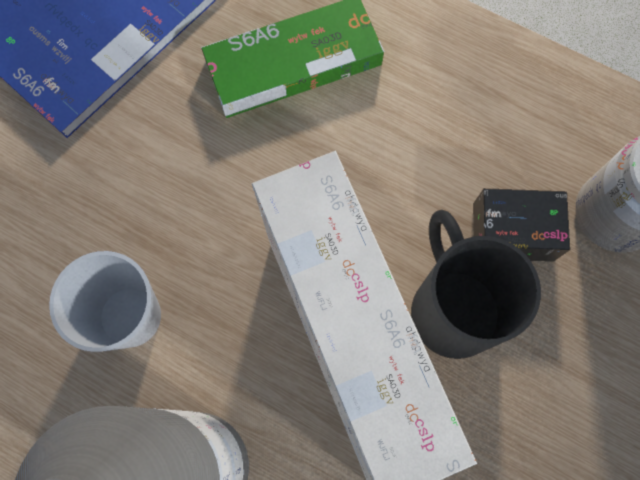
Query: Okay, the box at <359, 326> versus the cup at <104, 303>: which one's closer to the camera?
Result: the box
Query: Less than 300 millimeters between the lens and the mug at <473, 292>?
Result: no
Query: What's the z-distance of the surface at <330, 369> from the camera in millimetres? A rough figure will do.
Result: around 406 millimeters
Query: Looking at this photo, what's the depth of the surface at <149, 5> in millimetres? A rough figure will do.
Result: around 638 millimeters
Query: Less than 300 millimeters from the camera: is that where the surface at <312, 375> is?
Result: no
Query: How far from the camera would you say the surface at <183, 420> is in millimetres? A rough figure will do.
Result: around 388 millimeters
